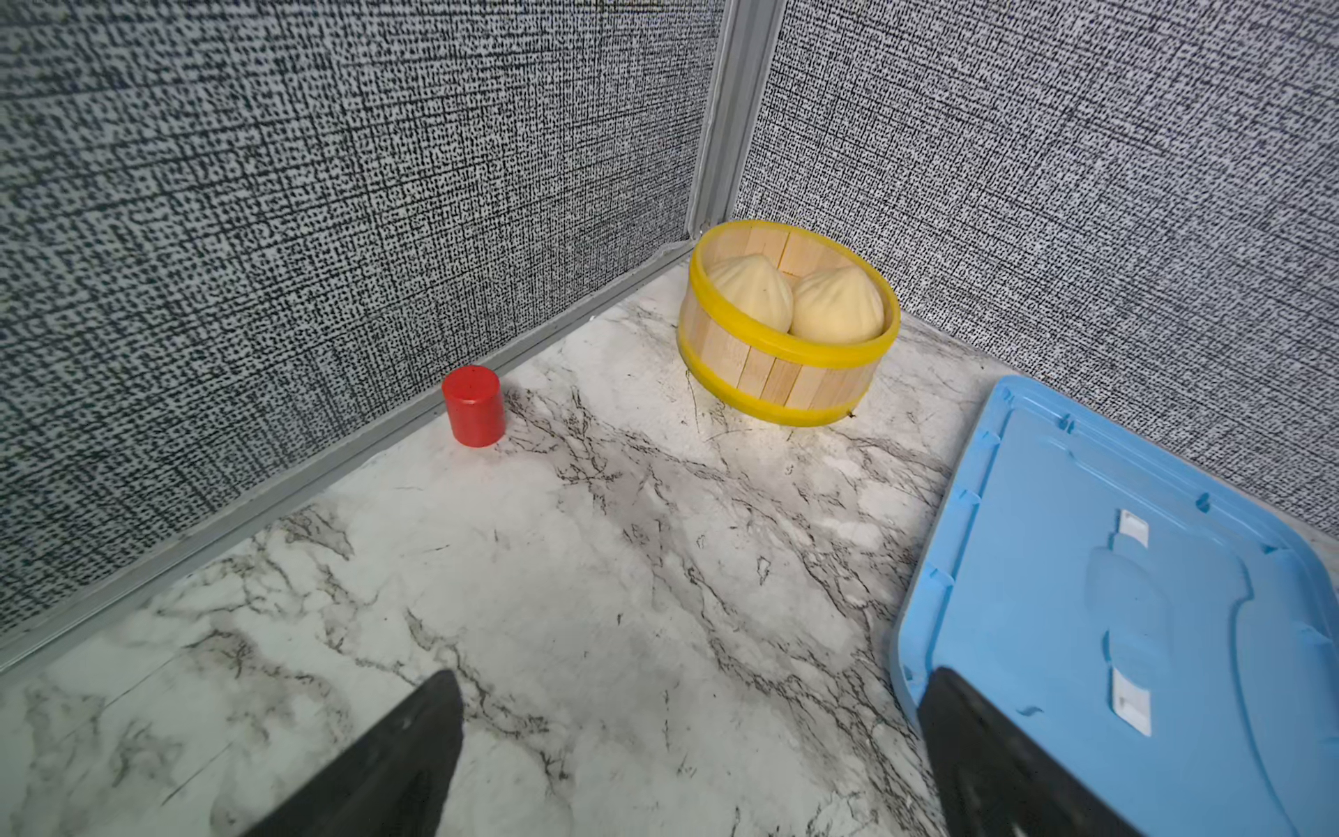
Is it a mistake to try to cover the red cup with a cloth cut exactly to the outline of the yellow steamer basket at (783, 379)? no
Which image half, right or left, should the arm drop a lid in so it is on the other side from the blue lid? left
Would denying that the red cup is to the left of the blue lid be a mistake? yes
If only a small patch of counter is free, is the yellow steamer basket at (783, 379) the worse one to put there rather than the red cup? yes
